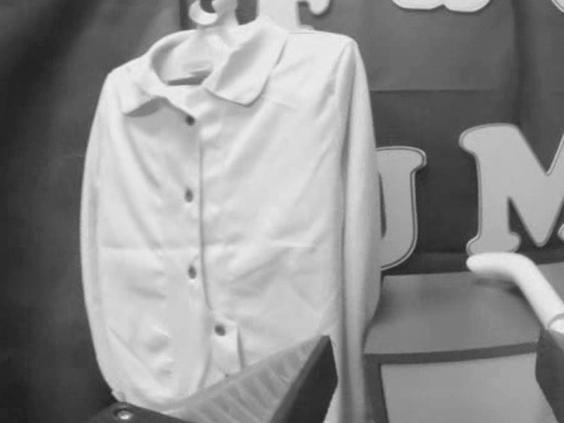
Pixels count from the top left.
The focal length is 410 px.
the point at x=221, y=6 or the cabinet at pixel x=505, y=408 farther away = point at x=221, y=6
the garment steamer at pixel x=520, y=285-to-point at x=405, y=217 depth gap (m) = 0.39
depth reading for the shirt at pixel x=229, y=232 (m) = 0.48
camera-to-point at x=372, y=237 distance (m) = 0.47
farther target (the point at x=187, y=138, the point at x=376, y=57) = point at x=376, y=57
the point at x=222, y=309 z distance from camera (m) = 0.48
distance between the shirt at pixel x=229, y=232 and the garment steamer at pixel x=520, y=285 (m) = 0.37
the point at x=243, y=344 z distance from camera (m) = 0.47
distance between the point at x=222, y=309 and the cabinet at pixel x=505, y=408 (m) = 0.34
